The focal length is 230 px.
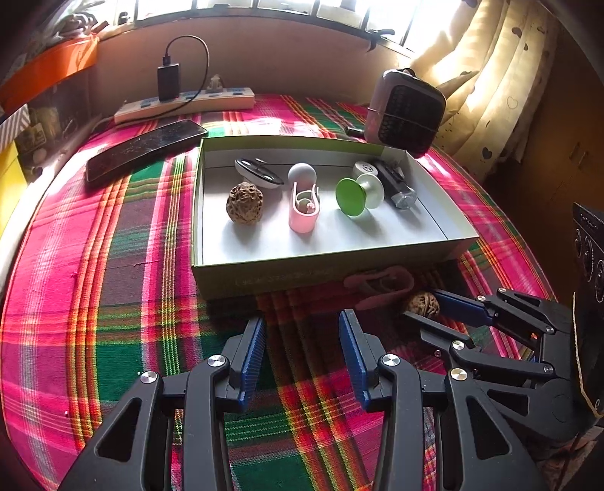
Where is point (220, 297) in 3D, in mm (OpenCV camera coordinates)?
(-48, 24, 131)

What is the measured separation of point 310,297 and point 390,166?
0.613 ft

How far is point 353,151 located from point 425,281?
6.28 inches

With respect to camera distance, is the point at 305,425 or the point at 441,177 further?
the point at 441,177

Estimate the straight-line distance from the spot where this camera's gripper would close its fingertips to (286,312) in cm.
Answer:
1.3

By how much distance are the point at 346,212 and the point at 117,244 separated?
0.195m

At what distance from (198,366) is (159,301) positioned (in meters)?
0.075

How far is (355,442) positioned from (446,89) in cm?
71.0

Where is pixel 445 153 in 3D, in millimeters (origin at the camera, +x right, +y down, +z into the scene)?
(339, -242, 435)

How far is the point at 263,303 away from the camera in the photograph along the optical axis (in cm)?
13.9

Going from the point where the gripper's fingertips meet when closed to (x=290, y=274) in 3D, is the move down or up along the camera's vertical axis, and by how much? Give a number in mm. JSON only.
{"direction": "up", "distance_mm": 24}

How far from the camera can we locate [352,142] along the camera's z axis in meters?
0.229

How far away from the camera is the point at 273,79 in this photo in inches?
16.88

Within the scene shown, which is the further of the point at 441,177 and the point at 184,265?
the point at 441,177

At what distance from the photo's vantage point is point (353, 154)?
0.241 metres

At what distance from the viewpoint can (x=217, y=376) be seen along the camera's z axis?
70 millimetres

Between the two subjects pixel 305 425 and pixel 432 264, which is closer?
pixel 305 425

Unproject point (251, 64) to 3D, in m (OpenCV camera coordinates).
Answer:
(-0.115, -0.434, 0.386)

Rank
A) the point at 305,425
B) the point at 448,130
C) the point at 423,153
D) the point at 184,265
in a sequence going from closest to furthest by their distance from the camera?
the point at 305,425, the point at 184,265, the point at 423,153, the point at 448,130

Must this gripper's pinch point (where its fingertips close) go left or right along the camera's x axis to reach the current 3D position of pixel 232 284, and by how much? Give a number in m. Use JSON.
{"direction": "left", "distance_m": 0.038}

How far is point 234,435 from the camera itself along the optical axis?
90 mm

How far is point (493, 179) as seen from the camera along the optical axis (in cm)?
73.0

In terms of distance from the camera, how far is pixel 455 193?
0.304 m

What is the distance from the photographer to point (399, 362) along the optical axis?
75mm

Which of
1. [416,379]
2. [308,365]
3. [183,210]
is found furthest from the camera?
[183,210]

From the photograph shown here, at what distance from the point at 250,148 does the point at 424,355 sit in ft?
0.754

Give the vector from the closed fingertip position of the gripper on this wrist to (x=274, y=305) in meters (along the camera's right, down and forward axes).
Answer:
(-0.016, -0.005, 0.010)
